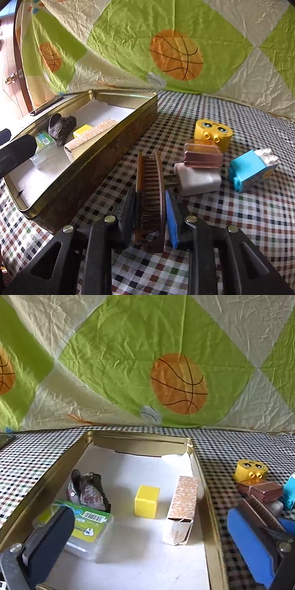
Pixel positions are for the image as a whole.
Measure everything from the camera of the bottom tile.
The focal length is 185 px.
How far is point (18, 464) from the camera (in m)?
0.309
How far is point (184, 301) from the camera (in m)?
0.337
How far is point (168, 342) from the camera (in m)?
0.387
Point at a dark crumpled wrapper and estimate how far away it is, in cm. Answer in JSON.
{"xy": [87, 489], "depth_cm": 20.8}
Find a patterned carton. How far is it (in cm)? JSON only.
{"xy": [181, 510], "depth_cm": 17.1}
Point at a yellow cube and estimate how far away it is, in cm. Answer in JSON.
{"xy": [146, 501], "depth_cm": 20.5}
